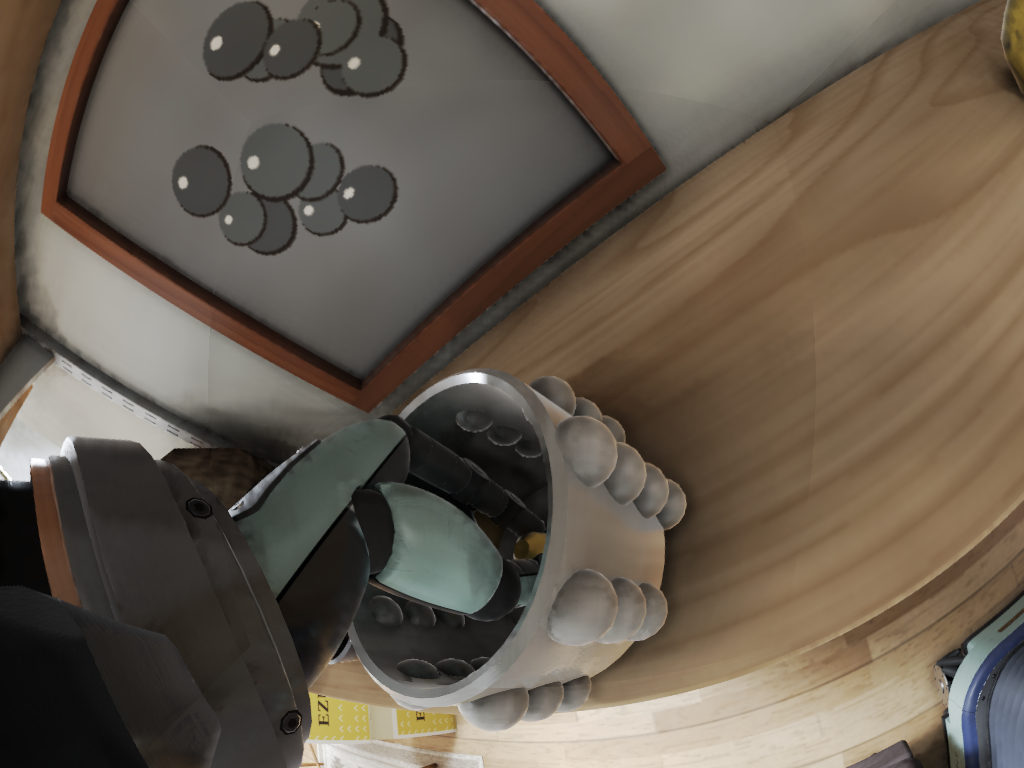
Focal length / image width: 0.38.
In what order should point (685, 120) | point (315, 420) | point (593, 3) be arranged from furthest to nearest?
point (315, 420) > point (685, 120) > point (593, 3)

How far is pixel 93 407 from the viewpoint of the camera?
11.13 inches

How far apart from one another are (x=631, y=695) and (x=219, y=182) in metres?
0.332

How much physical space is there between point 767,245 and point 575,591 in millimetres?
170

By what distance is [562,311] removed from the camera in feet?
0.752

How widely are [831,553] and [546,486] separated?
0.121 meters

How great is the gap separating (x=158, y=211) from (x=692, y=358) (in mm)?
335

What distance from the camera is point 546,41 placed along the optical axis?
0.453 ft

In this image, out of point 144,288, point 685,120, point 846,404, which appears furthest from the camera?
point 144,288

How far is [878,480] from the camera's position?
8.0 cm

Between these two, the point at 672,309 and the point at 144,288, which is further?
the point at 144,288

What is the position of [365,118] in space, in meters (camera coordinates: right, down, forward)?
(-0.080, -0.144, 0.166)

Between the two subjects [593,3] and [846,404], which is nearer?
[846,404]

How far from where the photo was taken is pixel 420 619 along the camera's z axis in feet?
0.415

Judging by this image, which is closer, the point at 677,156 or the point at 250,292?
the point at 677,156

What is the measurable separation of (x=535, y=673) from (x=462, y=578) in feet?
0.095

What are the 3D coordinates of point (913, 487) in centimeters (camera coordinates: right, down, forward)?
(12.4, 3.2, 7.0)

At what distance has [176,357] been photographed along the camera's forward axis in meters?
0.264

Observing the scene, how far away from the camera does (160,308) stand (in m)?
0.225

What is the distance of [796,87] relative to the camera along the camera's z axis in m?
0.159

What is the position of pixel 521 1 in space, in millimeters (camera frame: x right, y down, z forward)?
(5, -183, 121)

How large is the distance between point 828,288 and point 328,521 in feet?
0.597

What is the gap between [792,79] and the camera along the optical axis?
6.12 inches
